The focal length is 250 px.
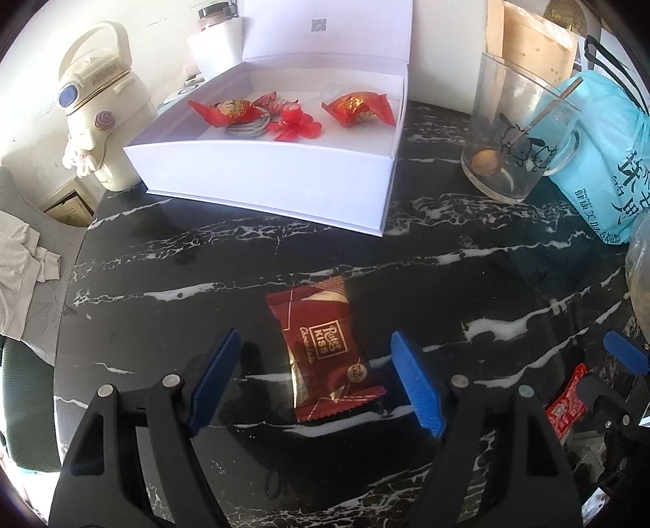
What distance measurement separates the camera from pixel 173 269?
0.502 ft

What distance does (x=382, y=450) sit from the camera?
92 millimetres

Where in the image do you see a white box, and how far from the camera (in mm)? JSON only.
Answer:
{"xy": [283, 178], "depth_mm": 139}

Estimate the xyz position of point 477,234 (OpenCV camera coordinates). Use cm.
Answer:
(11.4, -1.8, 15.0)

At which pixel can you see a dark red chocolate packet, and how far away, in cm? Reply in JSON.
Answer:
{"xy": [326, 354], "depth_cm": 11.1}

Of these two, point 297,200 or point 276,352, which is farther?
point 297,200

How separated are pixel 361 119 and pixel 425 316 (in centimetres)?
18.6

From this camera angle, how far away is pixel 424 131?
0.220 meters

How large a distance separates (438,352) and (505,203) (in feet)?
0.478

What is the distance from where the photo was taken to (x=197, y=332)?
12.9 centimetres

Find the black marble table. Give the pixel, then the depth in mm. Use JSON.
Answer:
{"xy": [203, 280], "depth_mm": 147}

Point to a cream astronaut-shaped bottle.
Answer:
(93, 109)

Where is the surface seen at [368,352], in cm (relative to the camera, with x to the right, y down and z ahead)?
(2.6, 4.7, 11.9)

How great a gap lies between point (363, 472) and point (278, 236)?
0.480 ft

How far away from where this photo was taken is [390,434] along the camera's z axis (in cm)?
9.6

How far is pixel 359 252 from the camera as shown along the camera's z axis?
150 millimetres

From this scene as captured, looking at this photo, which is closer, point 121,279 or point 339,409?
point 339,409

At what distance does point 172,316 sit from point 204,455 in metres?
0.087

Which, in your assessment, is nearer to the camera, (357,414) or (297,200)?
(357,414)

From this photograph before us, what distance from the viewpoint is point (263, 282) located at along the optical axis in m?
0.143

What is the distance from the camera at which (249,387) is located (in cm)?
11.3
